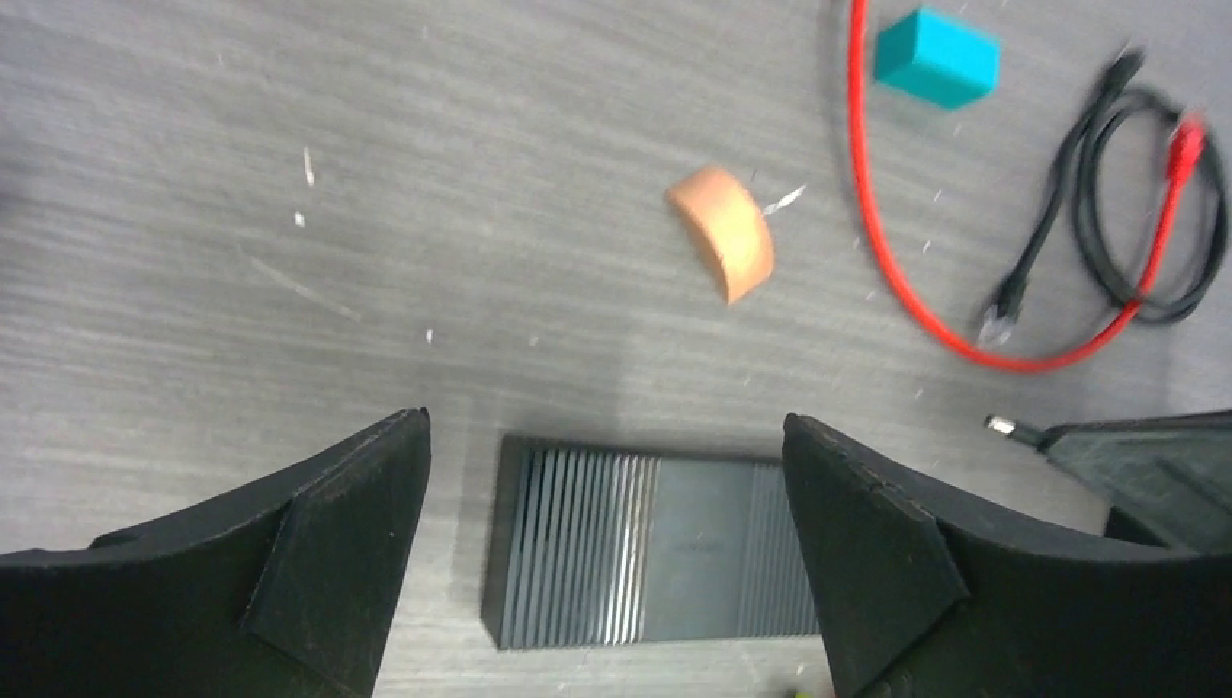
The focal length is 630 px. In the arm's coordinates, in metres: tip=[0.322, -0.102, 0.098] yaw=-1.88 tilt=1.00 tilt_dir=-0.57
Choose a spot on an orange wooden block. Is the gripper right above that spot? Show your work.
Orange wooden block: pixel (712, 199)
Going straight down, the gripper lands at: (520, 418)
Gap right in the image ≈ 0.071 m
Gap up in the image ≈ 0.085 m
Image right, in the arm's axes = (cos(yaw), sin(yaw)) = (cos(-1.88), sin(-1.88)) = (-0.304, -0.953)
Image up, in the arm's axes = (-sin(yaw), cos(yaw)) = (0.953, -0.304)
Move = gap right · image right + gap up · image up = 0.071 · (-0.304, -0.953) + 0.085 · (0.953, -0.304) = (0.059, -0.094) m
New position = tip + move = (0.322, -0.102) + (0.059, -0.094) = (0.381, -0.196) m
Distance to move = √(0.059² + (-0.094)²) = 0.111 m
Lined up (within 0.02 m)? 0.111 ≥ 0.02, so no
